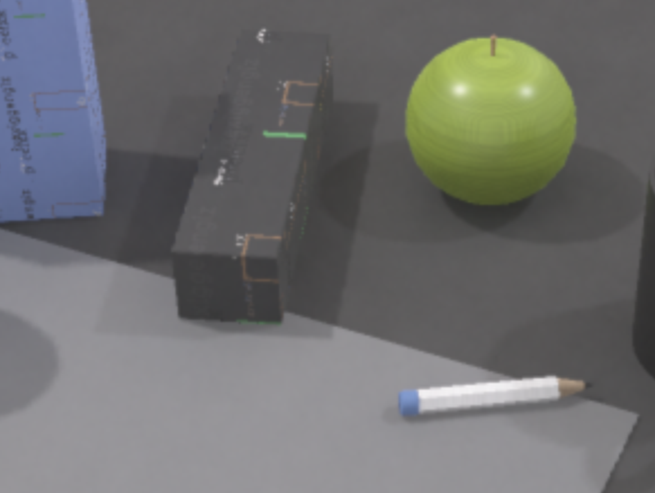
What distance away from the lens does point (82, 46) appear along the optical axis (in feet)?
2.789

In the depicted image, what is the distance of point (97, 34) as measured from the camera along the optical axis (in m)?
1.027

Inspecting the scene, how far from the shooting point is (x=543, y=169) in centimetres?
86.1

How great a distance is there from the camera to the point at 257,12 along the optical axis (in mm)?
1041

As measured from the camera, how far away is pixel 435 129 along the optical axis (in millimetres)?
856

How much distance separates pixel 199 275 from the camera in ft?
2.676
